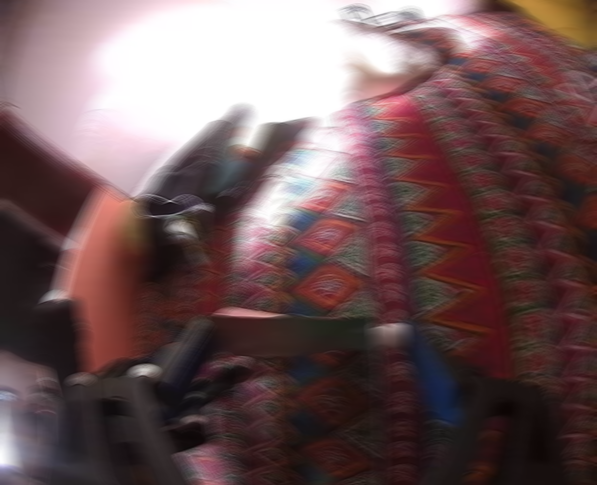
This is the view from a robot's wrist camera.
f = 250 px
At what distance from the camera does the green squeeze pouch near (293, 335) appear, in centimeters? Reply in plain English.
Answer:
Around 11.0 centimeters.
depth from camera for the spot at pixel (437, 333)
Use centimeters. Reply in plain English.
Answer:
That's 11.5 centimeters.
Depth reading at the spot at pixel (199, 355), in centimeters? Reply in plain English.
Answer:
About 9.6 centimeters.
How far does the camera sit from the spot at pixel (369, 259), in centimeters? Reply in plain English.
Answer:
I'd estimate 15.9 centimeters.
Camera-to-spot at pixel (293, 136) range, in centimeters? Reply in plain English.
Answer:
Roughly 27.3 centimeters from the viewpoint.
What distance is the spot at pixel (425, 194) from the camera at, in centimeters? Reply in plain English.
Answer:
It's 15.5 centimeters away.
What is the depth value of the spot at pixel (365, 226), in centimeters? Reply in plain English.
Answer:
About 17.3 centimeters from the camera.
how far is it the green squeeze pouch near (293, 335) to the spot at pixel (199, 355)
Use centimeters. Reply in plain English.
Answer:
Roughly 4.5 centimeters.
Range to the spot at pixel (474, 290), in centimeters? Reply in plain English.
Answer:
Looks like 11.2 centimeters.
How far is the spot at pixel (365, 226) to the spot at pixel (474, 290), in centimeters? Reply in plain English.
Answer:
Estimated: 8.7 centimeters.
